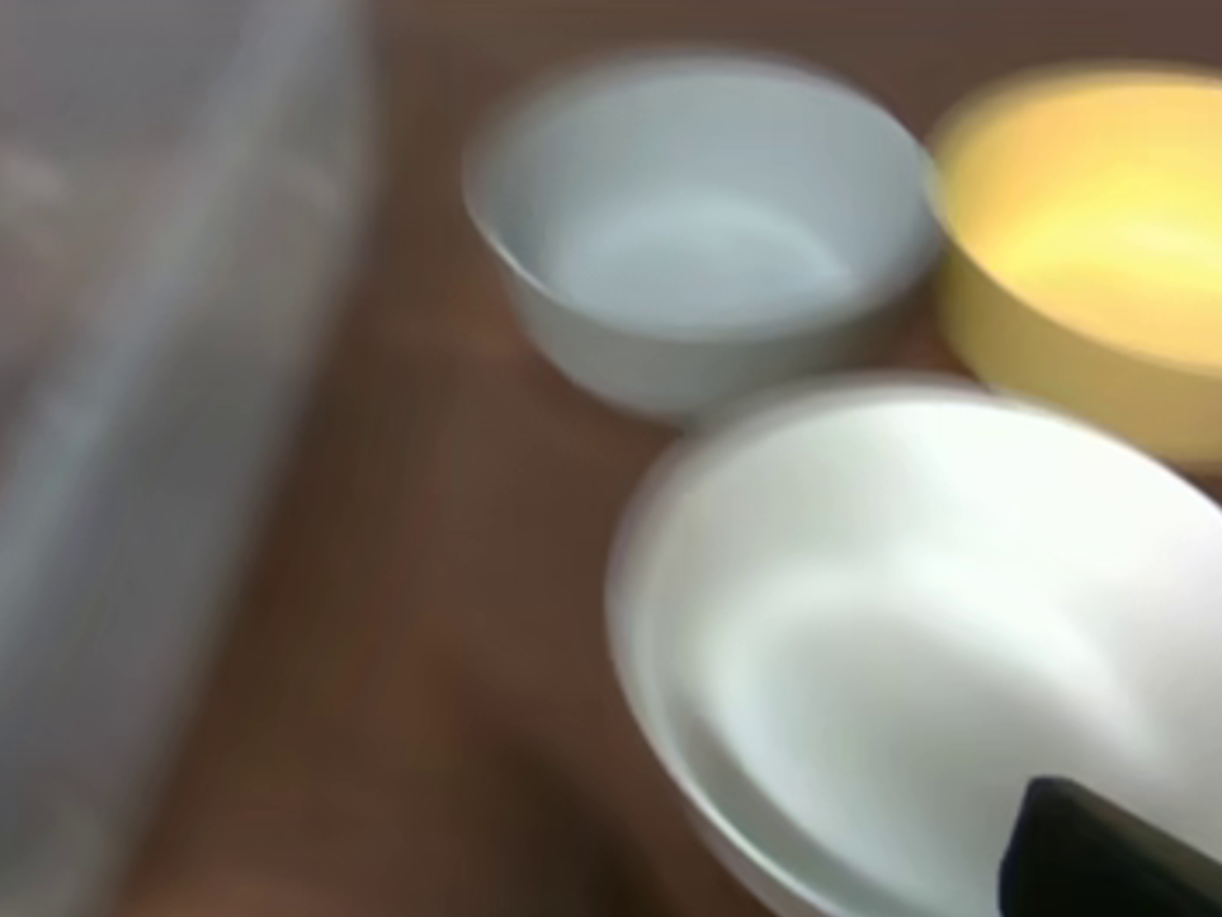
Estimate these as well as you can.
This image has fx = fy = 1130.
How wide should I open the fingers to get around the container seen at [696, 185]? Give it in cm. Say it as you would aloud.
Twelve centimetres.

For this image, determine the depth of the yellow bowl. Give it in cm. Say it as you would aloud.
Thirty-two centimetres.

